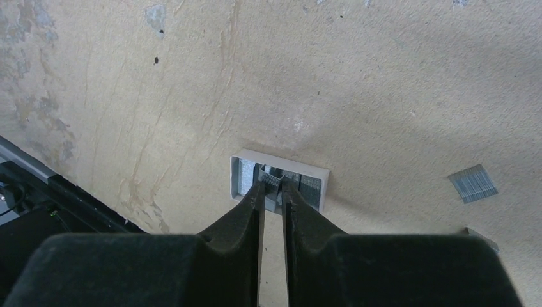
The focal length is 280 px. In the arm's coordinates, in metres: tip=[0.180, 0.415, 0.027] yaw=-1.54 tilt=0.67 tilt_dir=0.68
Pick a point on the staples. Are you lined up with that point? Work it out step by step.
Staples: pixel (275, 178)
Where the gripper would land, going straight down: (285, 175)
Offset right in the picture: about -0.003 m
Offset up in the picture: about 0.001 m
Picture right, in the arm's axes = (cos(yaw), sin(yaw)) = (cos(-1.54), sin(-1.54)) = (0.031, -1.000)
Picture up, in the arm's axes = (-sin(yaw), cos(yaw)) = (1.000, 0.031)
Move = offset right * picture right + offset up * picture up = -0.003 * (0.031, -1.000) + 0.001 * (1.000, 0.031) = (0.001, 0.003) m
New position = tip + move = (0.180, 0.415) + (0.001, 0.003) = (0.181, 0.418) m
Distance to move = sqrt(0.001^2 + 0.003^2) = 0.003 m
Lined up (within 0.02 m)? 0.003 < 0.02, so yes
